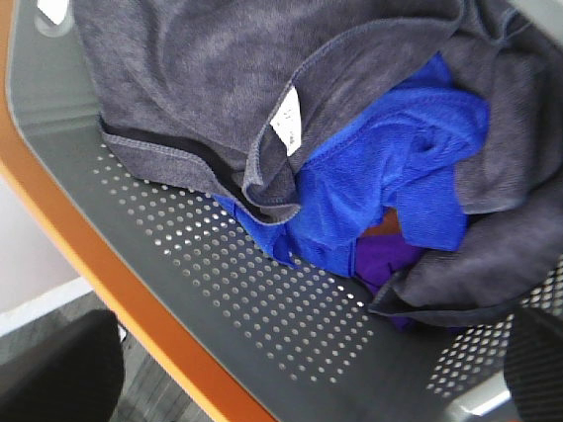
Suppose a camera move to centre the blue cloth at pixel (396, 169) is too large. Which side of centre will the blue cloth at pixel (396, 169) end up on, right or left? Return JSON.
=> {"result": "left"}
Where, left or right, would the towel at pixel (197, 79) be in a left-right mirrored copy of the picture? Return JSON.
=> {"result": "right"}
